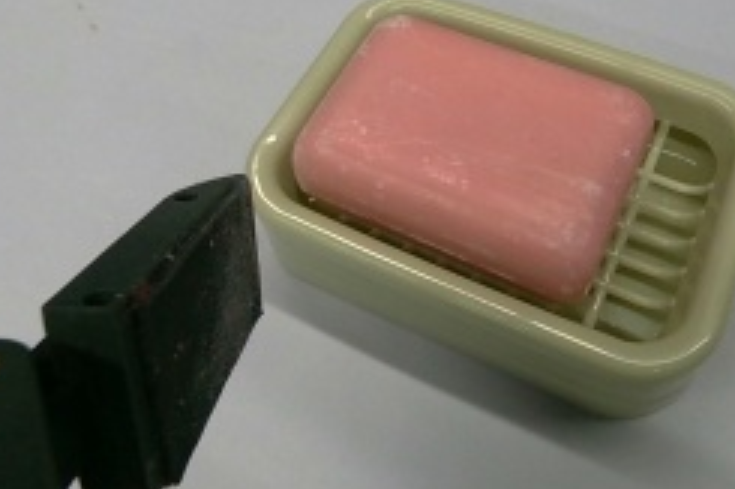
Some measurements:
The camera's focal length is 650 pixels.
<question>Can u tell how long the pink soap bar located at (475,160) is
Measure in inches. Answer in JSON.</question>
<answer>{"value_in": 3.0}</answer>
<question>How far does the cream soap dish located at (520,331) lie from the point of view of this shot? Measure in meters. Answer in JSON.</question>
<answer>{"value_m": 0.144}</answer>
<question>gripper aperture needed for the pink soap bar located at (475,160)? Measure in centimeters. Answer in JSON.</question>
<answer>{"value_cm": 5.3}</answer>
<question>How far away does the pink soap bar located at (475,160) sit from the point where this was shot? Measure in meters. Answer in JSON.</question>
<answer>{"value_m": 0.149}</answer>
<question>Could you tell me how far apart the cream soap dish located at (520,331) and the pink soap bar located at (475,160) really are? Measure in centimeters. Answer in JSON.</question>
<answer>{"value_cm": 3.9}</answer>
